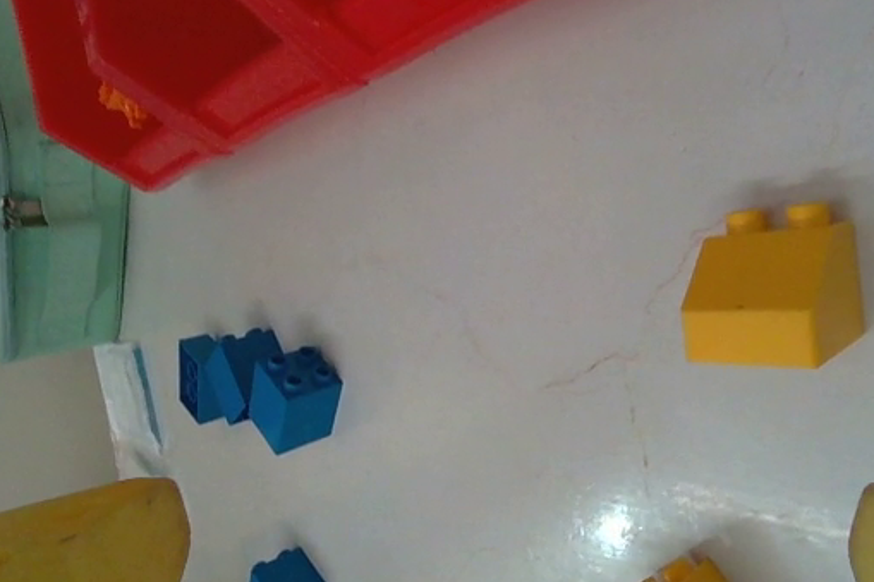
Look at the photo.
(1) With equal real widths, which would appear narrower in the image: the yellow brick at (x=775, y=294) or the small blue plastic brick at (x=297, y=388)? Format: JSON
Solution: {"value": "the small blue plastic brick"}
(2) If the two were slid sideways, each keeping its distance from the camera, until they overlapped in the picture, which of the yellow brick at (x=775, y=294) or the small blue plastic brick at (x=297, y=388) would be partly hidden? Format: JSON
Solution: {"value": "the small blue plastic brick"}
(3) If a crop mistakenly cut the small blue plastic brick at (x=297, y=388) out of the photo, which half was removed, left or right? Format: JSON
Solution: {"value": "left"}
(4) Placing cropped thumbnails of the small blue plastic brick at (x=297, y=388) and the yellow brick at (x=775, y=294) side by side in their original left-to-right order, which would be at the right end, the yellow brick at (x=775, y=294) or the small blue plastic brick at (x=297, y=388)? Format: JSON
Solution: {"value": "the yellow brick"}
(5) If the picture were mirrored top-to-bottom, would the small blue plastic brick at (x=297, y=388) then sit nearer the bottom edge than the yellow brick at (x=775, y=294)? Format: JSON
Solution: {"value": "no"}
